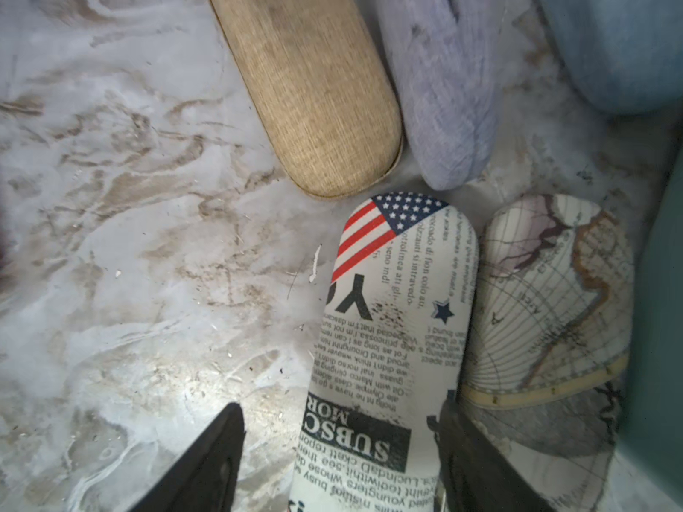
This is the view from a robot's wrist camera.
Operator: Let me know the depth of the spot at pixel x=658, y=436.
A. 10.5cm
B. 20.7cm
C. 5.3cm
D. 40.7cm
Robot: A
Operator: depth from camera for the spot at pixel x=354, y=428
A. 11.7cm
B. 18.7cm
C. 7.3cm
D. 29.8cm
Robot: A
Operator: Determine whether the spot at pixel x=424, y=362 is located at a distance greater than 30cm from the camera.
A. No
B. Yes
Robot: A
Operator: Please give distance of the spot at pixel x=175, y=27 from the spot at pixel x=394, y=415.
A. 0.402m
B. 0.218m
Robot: B
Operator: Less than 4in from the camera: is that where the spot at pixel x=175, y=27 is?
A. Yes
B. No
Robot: B
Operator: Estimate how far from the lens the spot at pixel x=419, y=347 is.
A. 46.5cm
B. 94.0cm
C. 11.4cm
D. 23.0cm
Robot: C
